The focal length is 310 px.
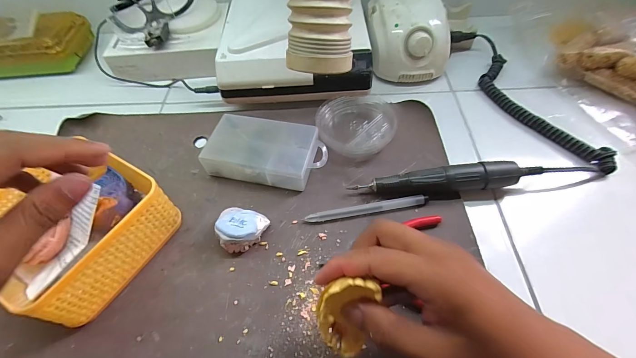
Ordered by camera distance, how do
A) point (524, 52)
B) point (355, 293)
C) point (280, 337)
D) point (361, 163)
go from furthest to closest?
point (524, 52)
point (361, 163)
point (280, 337)
point (355, 293)

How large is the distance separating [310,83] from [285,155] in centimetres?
10.8

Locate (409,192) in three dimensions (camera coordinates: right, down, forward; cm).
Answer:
(9.3, 1.4, 31.5)

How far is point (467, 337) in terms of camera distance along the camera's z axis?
16.2 centimetres

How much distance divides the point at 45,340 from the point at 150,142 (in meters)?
0.223

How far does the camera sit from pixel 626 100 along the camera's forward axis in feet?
1.271

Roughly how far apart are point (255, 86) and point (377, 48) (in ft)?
0.568

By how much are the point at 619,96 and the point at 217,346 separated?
0.538m

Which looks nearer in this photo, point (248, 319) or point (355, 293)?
point (355, 293)

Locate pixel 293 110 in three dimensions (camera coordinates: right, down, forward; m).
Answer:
(-0.032, -0.091, 0.408)

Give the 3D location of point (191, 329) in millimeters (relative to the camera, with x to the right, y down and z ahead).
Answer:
(-108, 128, 263)

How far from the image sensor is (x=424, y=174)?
31.5 cm

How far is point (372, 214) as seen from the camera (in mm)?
318

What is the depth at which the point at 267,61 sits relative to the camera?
1.210 feet

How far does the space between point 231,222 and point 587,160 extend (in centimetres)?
39.5

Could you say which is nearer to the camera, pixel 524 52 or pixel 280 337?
pixel 280 337

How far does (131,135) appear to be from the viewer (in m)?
0.397

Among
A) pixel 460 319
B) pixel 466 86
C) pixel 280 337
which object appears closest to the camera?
pixel 460 319

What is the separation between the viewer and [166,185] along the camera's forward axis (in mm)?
350

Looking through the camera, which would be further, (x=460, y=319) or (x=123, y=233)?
(x=123, y=233)

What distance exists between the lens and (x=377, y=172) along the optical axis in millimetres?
346

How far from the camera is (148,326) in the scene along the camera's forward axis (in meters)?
0.266

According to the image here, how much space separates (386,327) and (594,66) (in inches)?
16.88
